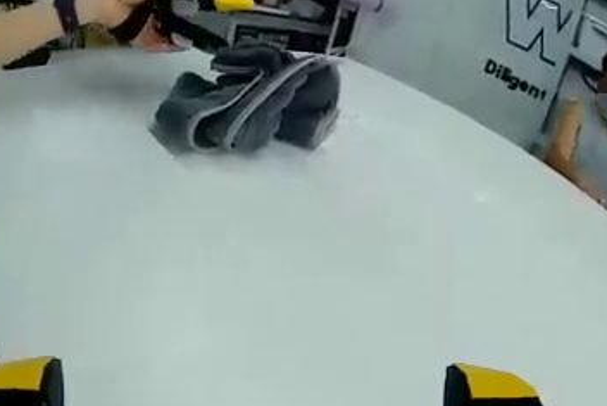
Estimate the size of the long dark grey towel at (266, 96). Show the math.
Actual size ~ 22.8 cm
Endpoints: (169, 94), (337, 99)
Size in pixels = sqrt((337 - 169)**2 + (99 - 94)**2) = 168 px
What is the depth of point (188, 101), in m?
0.412
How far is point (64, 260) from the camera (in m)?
0.231
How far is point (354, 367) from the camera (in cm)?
21.0
